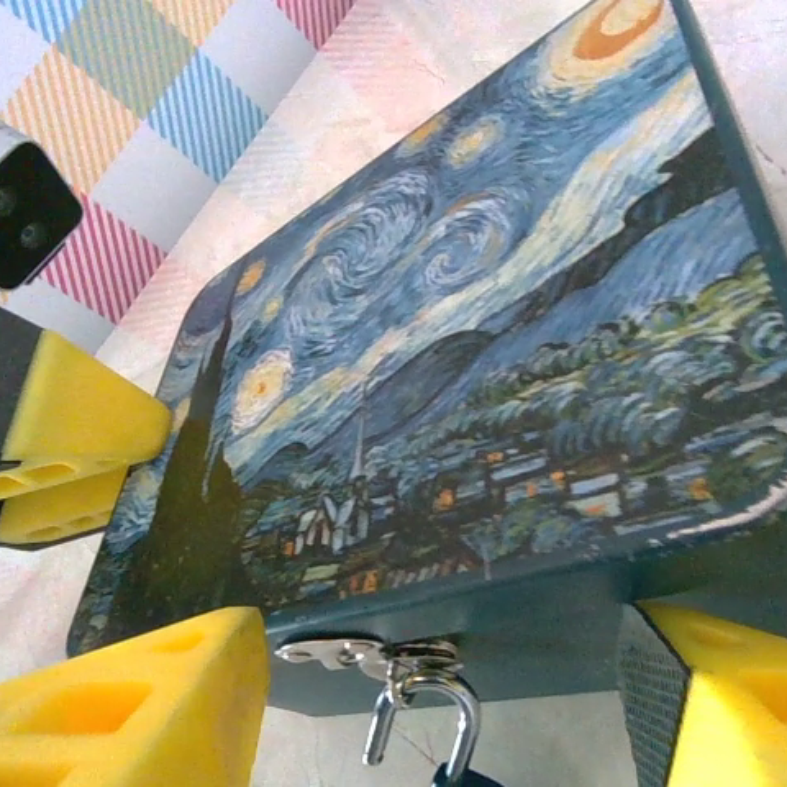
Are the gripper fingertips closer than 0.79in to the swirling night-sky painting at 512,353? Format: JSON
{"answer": false}
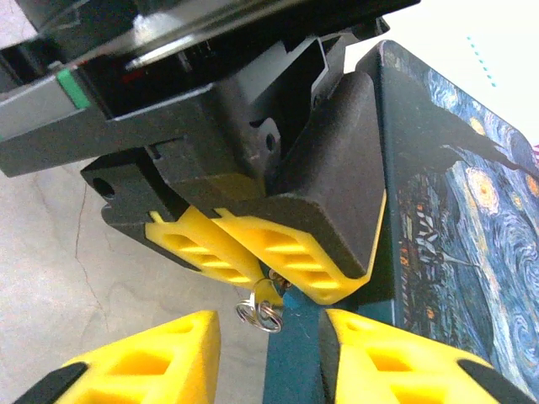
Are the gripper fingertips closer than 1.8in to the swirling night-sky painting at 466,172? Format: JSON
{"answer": false}
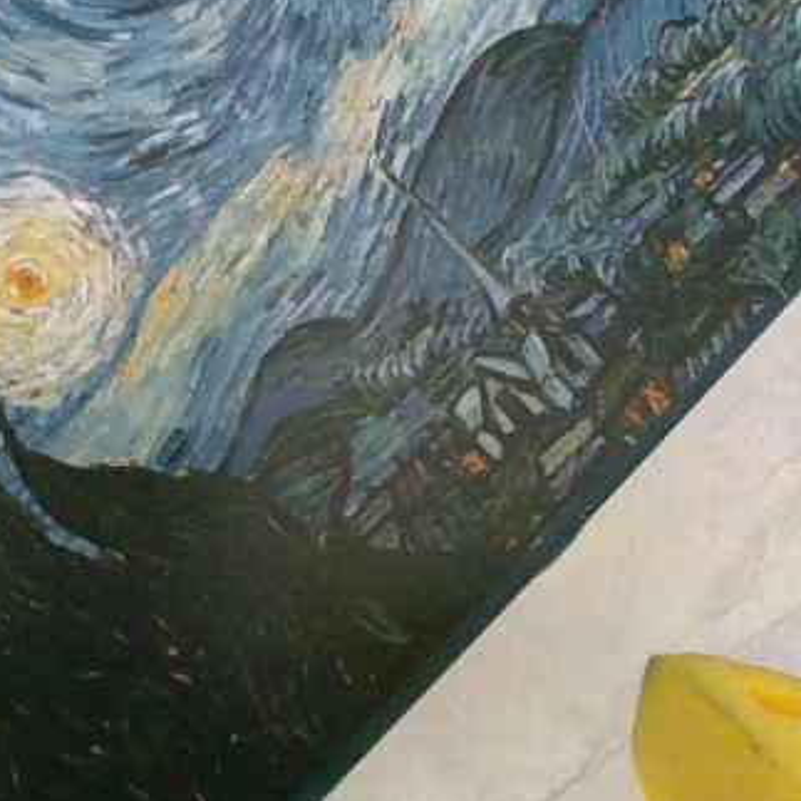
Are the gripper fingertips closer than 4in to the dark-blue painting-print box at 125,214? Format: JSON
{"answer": true}
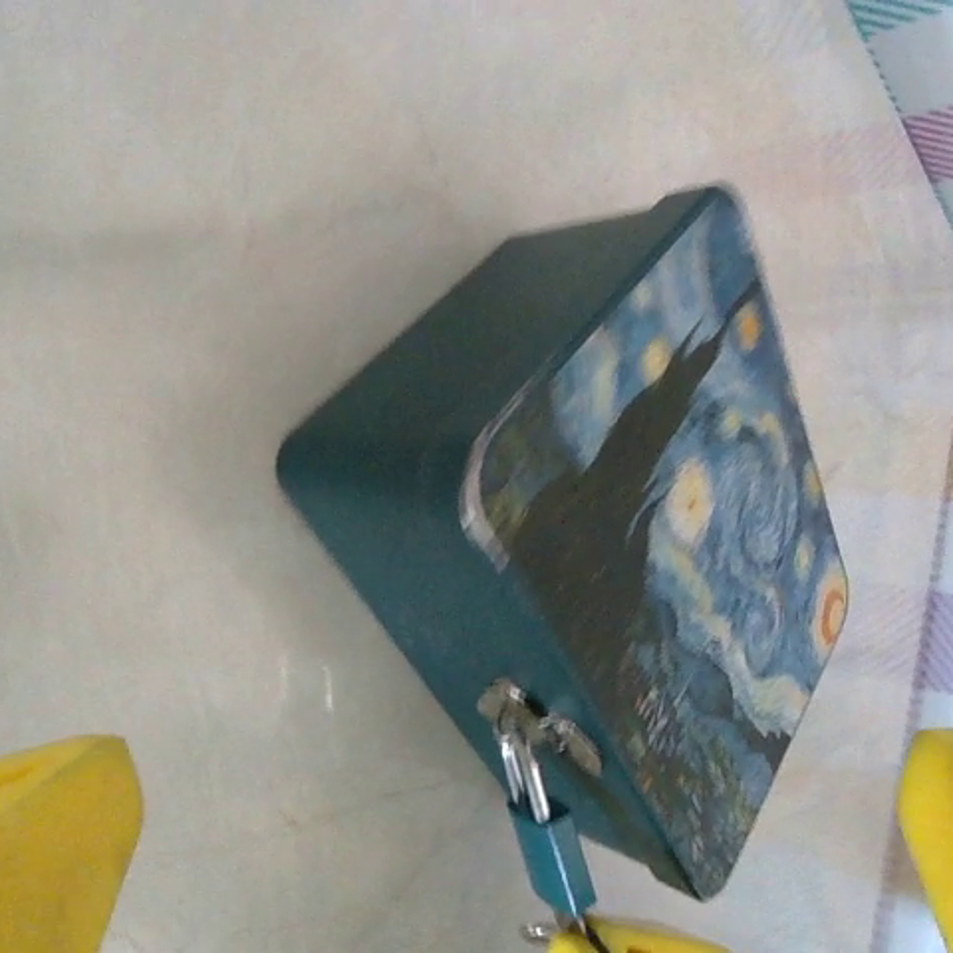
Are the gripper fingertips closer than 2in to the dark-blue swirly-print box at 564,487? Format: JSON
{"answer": false}
